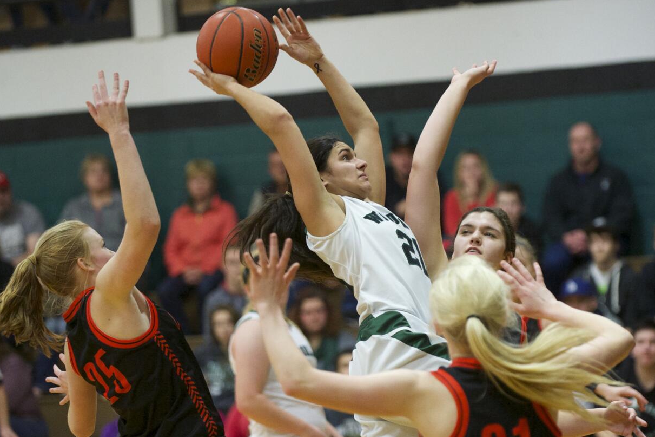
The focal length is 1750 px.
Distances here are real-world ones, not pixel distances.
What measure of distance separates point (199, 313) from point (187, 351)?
955 cm

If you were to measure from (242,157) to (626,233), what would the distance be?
4285 millimetres

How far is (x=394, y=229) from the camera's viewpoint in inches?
269

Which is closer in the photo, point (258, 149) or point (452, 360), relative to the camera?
point (452, 360)

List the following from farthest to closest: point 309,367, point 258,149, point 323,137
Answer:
point 258,149 > point 323,137 > point 309,367

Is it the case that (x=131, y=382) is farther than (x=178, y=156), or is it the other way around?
(x=178, y=156)

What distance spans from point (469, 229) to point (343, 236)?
806 mm

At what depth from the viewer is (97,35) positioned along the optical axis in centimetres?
1823

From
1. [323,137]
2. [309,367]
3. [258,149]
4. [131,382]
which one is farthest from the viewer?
[258,149]

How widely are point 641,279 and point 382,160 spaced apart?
6327mm

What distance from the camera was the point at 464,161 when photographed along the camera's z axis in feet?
50.9

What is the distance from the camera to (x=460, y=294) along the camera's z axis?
5.02m

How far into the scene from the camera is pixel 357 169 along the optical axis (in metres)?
7.25

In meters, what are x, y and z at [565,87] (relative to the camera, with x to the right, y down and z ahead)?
(2.24, -1.23, 16.44)

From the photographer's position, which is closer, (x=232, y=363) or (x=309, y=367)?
(x=309, y=367)

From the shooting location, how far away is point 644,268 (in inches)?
540

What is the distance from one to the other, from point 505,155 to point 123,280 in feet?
36.5

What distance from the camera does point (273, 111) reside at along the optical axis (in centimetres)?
633

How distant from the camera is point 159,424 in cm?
625

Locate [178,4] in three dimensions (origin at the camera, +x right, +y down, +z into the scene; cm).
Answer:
(-154, -220, 1805)

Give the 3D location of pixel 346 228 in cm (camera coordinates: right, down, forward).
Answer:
(7, 4, 662)

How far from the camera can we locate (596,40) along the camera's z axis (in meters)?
16.1

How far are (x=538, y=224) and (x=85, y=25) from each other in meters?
5.57
